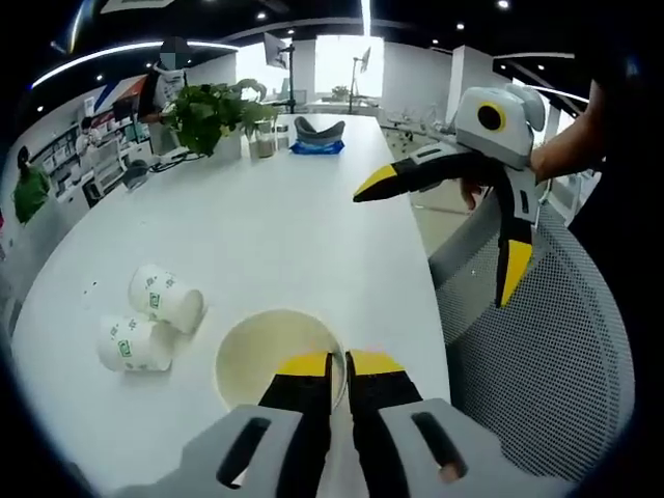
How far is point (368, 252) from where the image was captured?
0.33 meters

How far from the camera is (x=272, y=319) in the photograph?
0.407 ft

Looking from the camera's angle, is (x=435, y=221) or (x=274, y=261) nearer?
(x=274, y=261)

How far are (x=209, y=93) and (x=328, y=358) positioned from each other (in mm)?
764

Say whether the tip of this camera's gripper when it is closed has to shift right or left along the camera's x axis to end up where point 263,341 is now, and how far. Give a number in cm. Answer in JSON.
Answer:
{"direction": "left", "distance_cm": 4.3}

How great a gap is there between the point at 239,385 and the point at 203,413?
0.12 metres

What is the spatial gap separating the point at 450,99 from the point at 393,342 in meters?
5.53

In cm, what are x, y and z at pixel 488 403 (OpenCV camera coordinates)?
(17.3, 17.7, 15.8)

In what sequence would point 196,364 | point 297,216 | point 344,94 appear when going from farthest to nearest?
point 344,94 → point 297,216 → point 196,364

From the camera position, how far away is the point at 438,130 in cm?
328.4

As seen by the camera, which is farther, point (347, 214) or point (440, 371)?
point (347, 214)

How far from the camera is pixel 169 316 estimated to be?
0.578 ft

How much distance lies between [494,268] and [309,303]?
0.24 meters

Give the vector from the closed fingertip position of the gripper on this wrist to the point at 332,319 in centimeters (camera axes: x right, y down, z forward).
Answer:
(-0.3, 2.9, 11.5)

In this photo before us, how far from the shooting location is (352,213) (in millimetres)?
407

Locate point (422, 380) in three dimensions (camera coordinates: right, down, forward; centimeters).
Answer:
(8.7, 13.5, 18.3)

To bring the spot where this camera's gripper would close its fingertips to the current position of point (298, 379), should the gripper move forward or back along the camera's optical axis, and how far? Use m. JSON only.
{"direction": "back", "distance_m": 0.045}

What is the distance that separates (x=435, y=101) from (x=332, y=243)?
556.5 centimetres

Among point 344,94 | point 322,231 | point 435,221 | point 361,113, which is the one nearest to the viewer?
point 322,231

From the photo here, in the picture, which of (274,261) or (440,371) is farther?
(274,261)

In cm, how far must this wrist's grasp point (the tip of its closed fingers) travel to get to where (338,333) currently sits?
11.0

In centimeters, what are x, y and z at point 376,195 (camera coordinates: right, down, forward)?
(3.8, -5.1, 20.7)

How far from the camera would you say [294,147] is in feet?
2.20

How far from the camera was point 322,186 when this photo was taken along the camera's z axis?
19.24 inches

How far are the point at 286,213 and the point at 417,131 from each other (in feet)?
13.14

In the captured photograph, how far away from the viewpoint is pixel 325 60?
12.317ft

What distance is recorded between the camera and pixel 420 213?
2067mm
